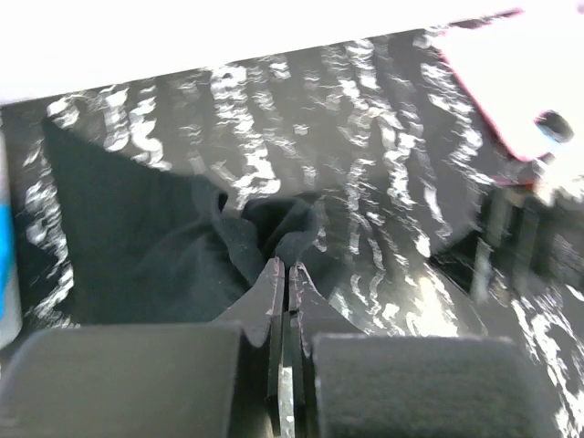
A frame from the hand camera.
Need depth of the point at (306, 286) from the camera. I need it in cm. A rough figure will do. 11cm
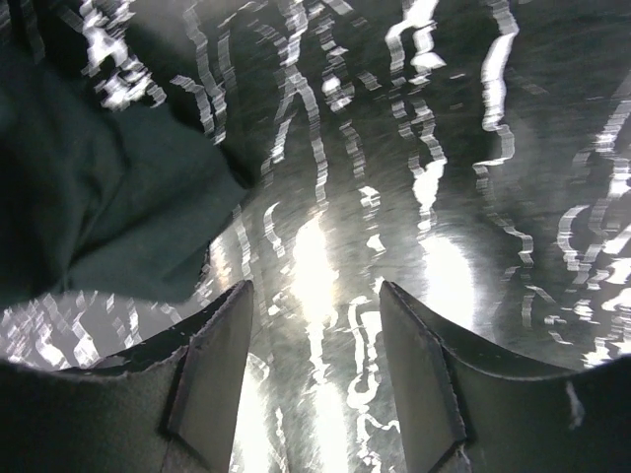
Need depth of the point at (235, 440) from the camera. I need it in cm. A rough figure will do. 38cm
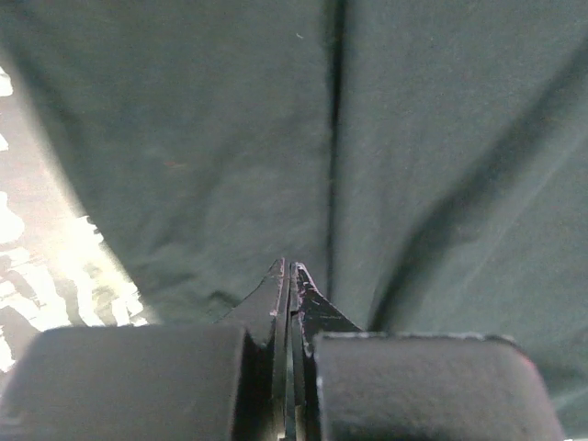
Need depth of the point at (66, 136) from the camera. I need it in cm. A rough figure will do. 18cm
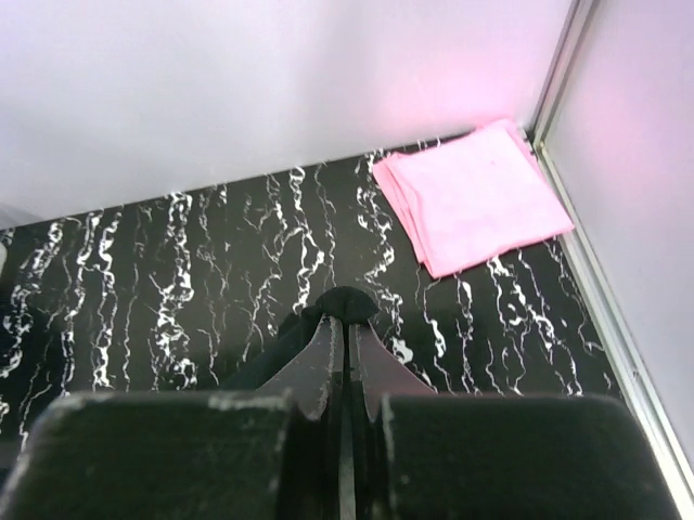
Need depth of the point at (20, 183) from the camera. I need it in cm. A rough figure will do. 68cm
